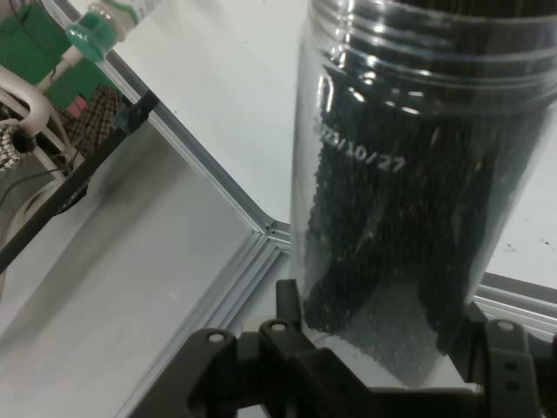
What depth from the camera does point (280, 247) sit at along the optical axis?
1.111 meters

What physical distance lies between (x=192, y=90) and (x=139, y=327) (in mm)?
783

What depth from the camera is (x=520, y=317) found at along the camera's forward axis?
64.5 cm

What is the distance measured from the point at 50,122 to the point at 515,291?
1.499 metres

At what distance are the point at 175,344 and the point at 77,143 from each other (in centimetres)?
117.8

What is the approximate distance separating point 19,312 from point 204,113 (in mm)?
1302

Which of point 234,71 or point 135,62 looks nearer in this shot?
point 234,71

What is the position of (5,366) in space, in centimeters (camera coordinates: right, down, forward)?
(-76.4, 44.1, 148.7)

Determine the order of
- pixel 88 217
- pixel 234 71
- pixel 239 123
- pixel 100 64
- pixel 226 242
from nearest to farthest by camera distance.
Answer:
pixel 234 71, pixel 239 123, pixel 100 64, pixel 226 242, pixel 88 217

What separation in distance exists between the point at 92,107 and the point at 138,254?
0.823m

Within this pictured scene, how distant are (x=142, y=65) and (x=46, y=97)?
106.8 cm

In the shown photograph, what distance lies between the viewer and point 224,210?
1411 mm

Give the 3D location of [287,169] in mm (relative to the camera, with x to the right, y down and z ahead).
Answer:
(11, -50, 661)

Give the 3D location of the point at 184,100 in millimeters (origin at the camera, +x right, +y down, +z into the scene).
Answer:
(-122, -141, 684)

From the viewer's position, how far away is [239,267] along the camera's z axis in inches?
42.93

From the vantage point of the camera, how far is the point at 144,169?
1917 millimetres

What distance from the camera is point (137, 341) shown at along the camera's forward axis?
1220 mm

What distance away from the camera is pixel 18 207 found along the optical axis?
1.669m

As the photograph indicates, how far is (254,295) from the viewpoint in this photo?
3.561ft

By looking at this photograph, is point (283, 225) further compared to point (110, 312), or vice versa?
point (110, 312)

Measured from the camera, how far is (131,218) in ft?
5.555

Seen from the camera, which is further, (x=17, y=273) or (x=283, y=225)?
(x=17, y=273)

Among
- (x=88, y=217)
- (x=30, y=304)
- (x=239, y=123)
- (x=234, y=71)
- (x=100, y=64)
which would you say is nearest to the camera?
(x=234, y=71)
